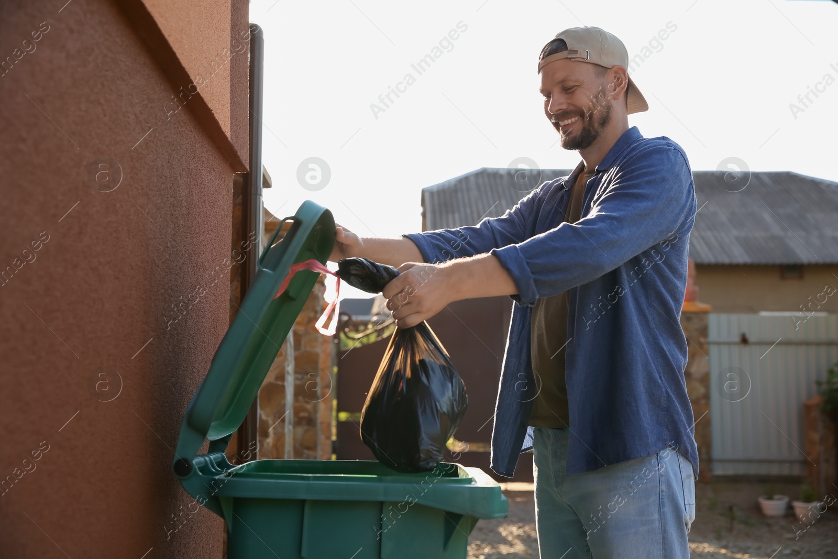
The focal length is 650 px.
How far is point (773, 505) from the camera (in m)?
6.715
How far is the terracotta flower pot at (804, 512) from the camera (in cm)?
654.3
